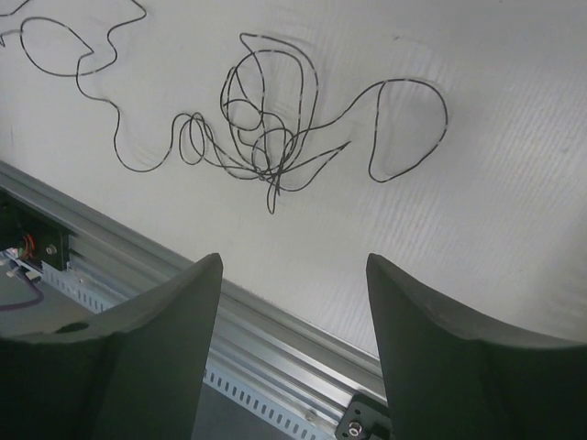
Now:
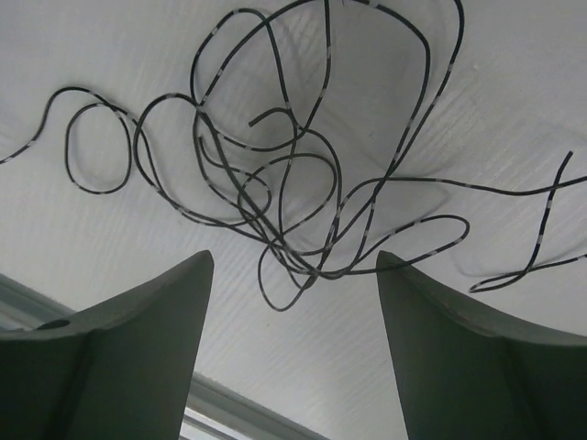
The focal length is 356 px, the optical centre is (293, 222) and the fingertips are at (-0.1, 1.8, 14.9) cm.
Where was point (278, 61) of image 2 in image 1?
[241, 86]
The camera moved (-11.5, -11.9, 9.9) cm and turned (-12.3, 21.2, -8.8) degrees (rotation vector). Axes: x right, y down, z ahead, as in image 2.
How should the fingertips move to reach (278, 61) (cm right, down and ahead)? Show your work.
In image 1: (241, 86)
Lens distortion: small
Corrected for the turn = (241, 86) rotated by (12.3, -21.2, 8.8) degrees = (110, -59)
Disparity in x = 110 - 278 = -168 px
Pixels from centre = 110 - 293 = -183 px
Depth = (focal length * move right - pixels from centre * move ahead) / disparity = (356 * (-11.5) - (-183) * 9.9) / (-168) = (-4094 - (-1811.7)) / (-168) = -2282.3 / (-168) = 13.6 cm
Right of the camera = (x - centre x) * depth / focal length = (278 - 293) * 13.6 / 356 = -0.6 cm
Down from the camera = (y - centre y) * depth / focal length = (61 - 222) * 13.6 / 356 = -6.2 cm
Offset = (right, down, depth) - fingertips = (-0.6, -6.2, 13.6) - (-0.1, 1.8, 14.9) = (-0.5, -8.0, -1.3) cm
Would closing now pinch that exact spot? no
